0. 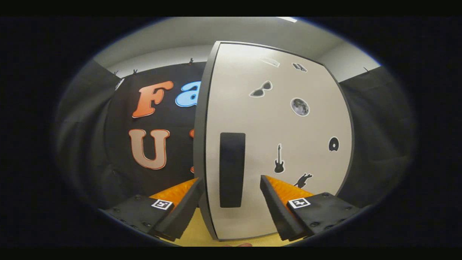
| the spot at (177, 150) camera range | 68 centimetres |
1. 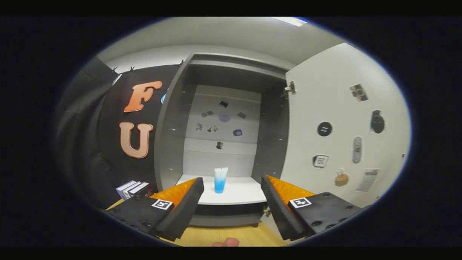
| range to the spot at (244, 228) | 44 centimetres |
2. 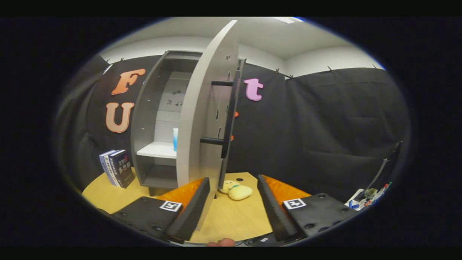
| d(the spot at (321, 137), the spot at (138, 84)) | 172 centimetres |
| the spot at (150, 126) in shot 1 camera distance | 74 centimetres |
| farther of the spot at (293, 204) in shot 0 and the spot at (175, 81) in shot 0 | the spot at (175, 81) in shot 0 |
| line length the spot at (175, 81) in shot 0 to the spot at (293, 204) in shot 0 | 96 centimetres |
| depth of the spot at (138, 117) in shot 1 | 74 centimetres |
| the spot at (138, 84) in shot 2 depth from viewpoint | 78 centimetres |
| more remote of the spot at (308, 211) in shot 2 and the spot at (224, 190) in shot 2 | the spot at (224, 190) in shot 2 |
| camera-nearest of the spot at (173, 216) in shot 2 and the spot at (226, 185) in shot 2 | the spot at (173, 216) in shot 2 |
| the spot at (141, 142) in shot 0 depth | 66 centimetres |
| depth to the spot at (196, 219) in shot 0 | 43 centimetres |
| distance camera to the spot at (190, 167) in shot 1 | 71 centimetres |
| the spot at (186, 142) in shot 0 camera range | 70 centimetres |
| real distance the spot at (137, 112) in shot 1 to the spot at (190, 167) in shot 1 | 63 centimetres |
